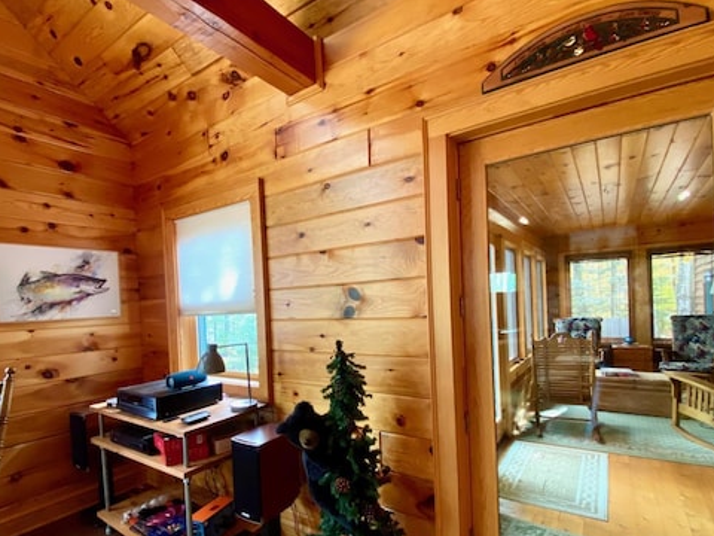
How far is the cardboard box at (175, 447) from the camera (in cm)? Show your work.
Opposite edges: (154, 446), (211, 446)
Physical size ≈ 28.1 cm
Apparent size = 211 - 154 = 57 px
Focal length ≈ 380 px
Depth = focal length × physical size / apparent size = 380 × 28.1 / 57 = 187.3 cm
